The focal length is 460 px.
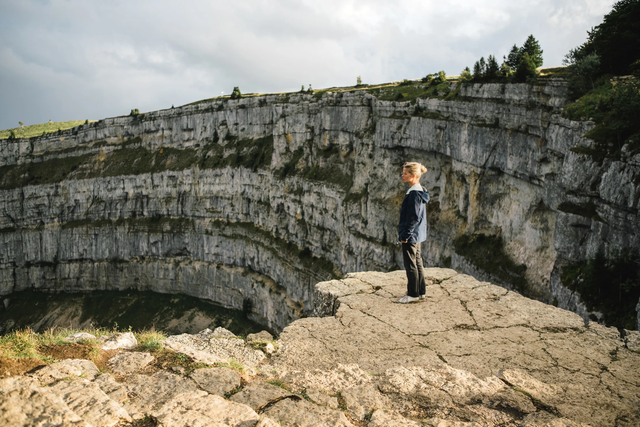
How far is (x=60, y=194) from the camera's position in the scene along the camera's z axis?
73.6 m

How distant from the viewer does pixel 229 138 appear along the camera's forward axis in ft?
199

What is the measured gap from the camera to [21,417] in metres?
3.89

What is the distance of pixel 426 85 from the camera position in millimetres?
35500

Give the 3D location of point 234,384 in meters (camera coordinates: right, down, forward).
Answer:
(-1.06, 2.14, 5.73)

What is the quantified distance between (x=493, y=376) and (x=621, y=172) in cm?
1021

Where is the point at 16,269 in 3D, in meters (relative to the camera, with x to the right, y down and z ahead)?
(-48.71, 9.01, 73.62)

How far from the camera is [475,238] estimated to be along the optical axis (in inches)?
1024

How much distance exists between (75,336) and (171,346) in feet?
5.50

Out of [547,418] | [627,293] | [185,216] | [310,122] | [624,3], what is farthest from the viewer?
[185,216]

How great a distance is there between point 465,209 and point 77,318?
57.2 m

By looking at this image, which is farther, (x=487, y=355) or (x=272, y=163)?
(x=272, y=163)

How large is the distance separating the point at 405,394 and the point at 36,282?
81.9 meters

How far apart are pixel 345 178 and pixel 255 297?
18348 millimetres

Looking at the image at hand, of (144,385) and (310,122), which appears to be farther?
(310,122)

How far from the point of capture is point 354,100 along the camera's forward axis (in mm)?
39312

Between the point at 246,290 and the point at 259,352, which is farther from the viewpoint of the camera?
the point at 246,290

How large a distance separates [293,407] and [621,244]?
12.1 metres

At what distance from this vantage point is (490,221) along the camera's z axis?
25.3 m

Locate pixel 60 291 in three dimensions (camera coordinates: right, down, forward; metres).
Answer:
(-40.25, 12.14, 71.06)

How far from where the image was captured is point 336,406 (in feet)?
18.0

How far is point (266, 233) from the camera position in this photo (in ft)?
168

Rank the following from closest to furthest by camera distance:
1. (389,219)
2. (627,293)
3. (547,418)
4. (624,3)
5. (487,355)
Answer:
(547,418) → (487,355) → (627,293) → (624,3) → (389,219)
